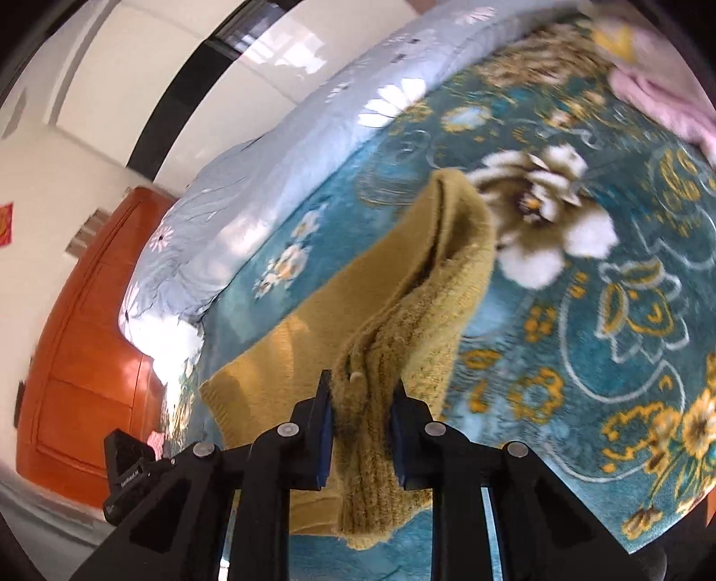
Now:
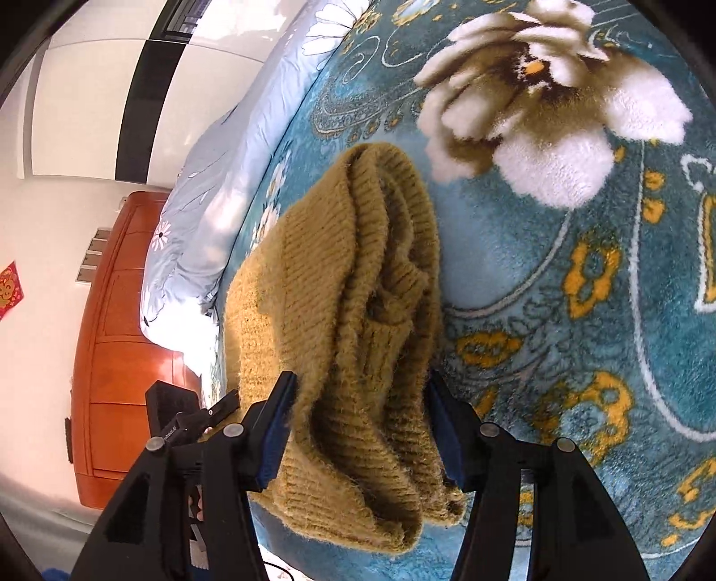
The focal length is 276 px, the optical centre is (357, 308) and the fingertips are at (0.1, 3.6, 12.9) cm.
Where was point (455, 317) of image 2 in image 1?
[464, 341]
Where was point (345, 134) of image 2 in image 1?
[389, 209]
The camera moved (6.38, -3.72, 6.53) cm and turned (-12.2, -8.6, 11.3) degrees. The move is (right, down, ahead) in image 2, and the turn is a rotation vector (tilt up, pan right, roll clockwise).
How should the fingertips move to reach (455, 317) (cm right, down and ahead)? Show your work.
Same point in image 1: (464, 341)
Lens distortion: small
Without the rotation = (464, 341) rotated by (12.2, 8.6, -11.3) degrees = (515, 255)
Parallax in y = 255 - 317 = -62 px
Pixels from centre = 255 - 308 = -53 px
Depth = (focal length * move down - pixels from centre * move ahead) / parallax = (276 * (-3.72) - (-53) * 6.53) / (-62) = (-1026.72 - (-346.09)) / (-62) = -680.63 / (-62) = 11.0 cm
Right of the camera ~ 4.1 cm
Down from the camera ~ 0.4 cm
From the fingertips = (right, down, depth) - fingertips = (4.1, 0.4, 11.0) - (0.1, 3.6, 12.9) = (4.0, -3.2, -1.9) cm
Is that point where the fingertips would close? no
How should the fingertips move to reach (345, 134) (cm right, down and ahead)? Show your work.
Same point in image 1: (389, 209)
Lens distortion: large, but it has little effect on this depth
Without the rotation = (389, 209) rotated by (12.2, 8.6, -11.3) degrees = (409, 123)
Parallax in x = 409 - 345 = 64 px
Pixels from centre = 409 - 357 = 52 px
Depth = (focal length * move right - pixels from centre * move ahead) / parallax = (276 * 6.38 - 52 * 6.53) / 64 = (1760.88 - 339.56) / 64 = 1421.32 / 64 = 22.2 cm
Right of the camera ~ -1.2 cm
Down from the camera ~ -16.4 cm
From the fingertips = (right, down, depth) - fingertips = (-1.2, -16.4, 22.2) - (0.1, 3.6, 12.9) = (-1.3, -20.0, 9.3) cm
Is that point where the fingertips would close? no
